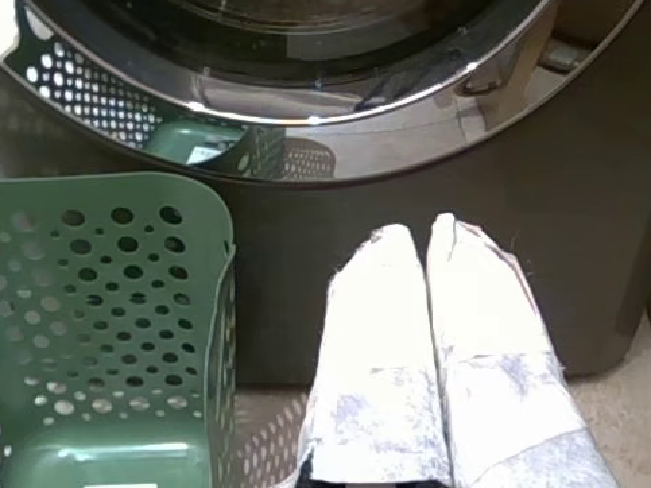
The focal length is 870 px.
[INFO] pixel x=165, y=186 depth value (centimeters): 69
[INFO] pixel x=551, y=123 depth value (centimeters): 67
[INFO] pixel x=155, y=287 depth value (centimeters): 75
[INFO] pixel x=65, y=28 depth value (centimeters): 61
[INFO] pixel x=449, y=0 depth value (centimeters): 60
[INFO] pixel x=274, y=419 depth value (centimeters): 90
